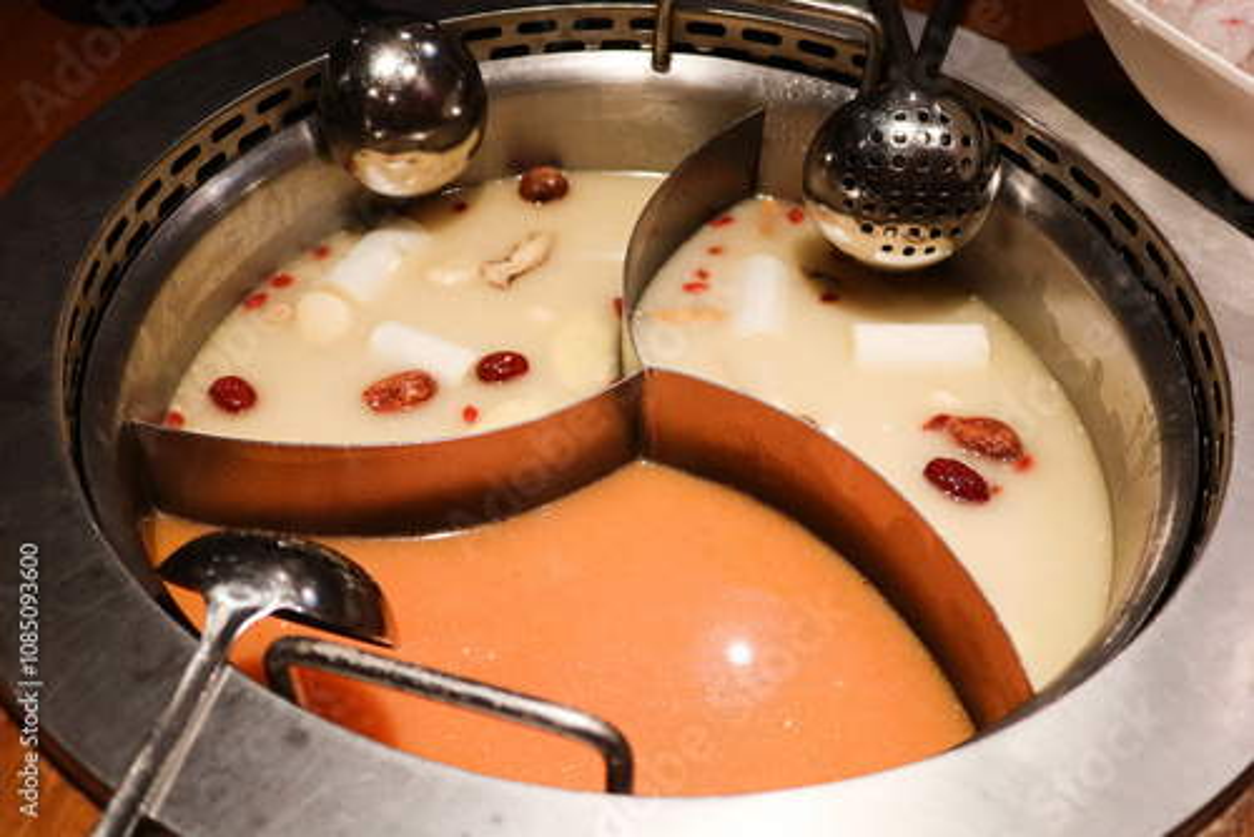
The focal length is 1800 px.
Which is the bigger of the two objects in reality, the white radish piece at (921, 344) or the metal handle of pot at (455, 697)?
The metal handle of pot.
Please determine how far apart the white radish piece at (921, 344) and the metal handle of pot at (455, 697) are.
0.250 m.
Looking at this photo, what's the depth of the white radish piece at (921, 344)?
0.636 m.
